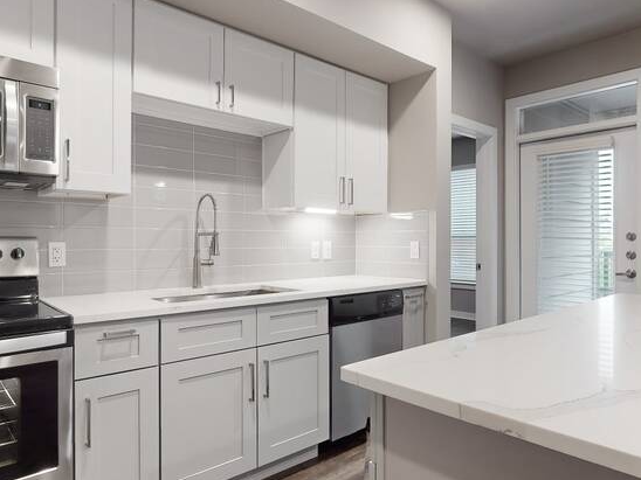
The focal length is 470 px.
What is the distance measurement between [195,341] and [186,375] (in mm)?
142

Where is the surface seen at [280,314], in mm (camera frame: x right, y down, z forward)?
(-199, 369, 2311)

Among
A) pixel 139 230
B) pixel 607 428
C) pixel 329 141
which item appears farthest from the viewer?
pixel 329 141

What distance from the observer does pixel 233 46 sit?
2477 millimetres

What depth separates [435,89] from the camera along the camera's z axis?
319 cm

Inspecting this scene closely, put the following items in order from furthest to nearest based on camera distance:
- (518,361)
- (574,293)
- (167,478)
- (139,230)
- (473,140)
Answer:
(473,140) → (574,293) → (139,230) → (167,478) → (518,361)

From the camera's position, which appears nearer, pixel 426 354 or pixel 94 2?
pixel 426 354

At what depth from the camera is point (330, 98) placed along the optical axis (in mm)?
2985

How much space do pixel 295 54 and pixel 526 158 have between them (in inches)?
96.7

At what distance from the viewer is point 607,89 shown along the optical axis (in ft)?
12.3

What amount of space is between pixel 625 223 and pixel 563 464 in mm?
3519

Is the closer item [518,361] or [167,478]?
[518,361]

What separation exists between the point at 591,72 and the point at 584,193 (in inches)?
38.3

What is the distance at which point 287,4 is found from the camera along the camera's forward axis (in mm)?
2287

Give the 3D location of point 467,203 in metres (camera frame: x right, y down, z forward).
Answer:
(1.84, -0.45, 5.84)

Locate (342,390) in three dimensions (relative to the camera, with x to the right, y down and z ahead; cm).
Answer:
(12, 84, 259)

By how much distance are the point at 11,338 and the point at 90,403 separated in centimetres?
39

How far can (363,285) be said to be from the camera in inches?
109

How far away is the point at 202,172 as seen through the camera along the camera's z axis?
2.68m

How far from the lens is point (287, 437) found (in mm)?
2327

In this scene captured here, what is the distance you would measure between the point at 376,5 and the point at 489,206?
2.13 metres

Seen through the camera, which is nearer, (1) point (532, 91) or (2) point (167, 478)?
(2) point (167, 478)

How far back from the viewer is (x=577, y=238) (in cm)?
392
